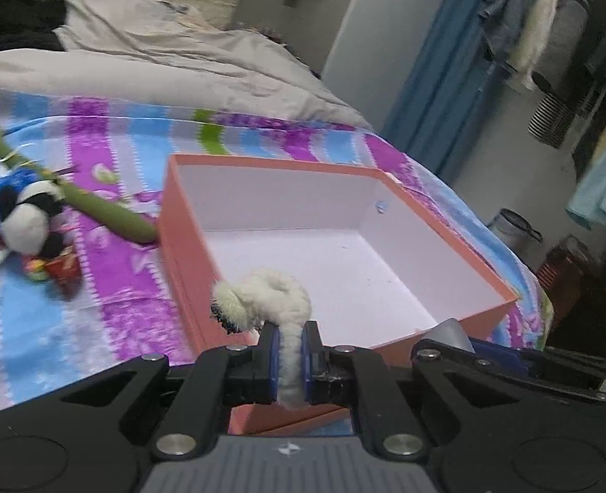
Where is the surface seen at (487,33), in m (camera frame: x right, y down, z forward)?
(0.765, -0.869, 1.270)

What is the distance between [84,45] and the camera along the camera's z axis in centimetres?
81.0

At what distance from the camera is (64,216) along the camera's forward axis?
1.313 ft

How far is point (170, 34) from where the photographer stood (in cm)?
94.7

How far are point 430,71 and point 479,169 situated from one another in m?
0.739

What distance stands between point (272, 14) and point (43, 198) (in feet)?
7.019

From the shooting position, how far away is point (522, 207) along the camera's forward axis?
2.101 m

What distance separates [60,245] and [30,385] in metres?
0.162

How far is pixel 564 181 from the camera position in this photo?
184.4cm

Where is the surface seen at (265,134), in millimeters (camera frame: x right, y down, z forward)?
(-78, -236, 789)

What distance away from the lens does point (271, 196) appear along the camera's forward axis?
536 millimetres

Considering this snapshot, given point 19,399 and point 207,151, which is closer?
point 19,399

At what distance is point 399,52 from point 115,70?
2025 mm

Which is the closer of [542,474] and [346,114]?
[542,474]

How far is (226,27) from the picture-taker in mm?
1874

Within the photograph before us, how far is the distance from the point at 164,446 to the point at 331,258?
0.515 meters

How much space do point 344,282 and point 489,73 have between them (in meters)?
1.964

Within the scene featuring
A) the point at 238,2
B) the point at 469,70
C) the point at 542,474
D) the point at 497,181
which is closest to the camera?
the point at 542,474

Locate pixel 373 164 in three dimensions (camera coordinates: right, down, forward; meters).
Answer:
(0.170, -0.196, 0.901)

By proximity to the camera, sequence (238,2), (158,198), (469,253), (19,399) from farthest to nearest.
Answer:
(238,2)
(158,198)
(469,253)
(19,399)

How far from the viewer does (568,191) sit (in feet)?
6.011

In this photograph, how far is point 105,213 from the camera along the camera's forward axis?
447 mm

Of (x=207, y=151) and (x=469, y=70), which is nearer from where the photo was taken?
(x=207, y=151)
